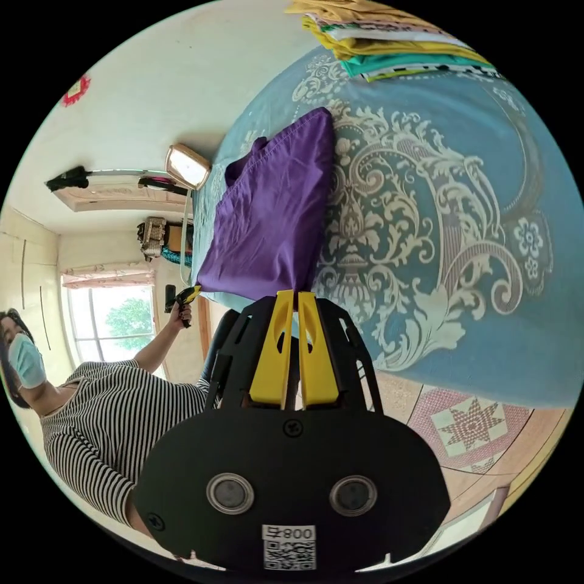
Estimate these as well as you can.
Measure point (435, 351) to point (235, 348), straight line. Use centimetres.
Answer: ~14.9 centimetres.
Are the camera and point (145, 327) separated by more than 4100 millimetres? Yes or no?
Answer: No.
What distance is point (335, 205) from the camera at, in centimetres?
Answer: ~18.5 centimetres.
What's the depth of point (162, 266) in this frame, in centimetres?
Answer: ~203.6 centimetres.
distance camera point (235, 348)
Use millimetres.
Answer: ~76 millimetres.
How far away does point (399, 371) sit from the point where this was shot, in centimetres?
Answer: ~13.4 centimetres.
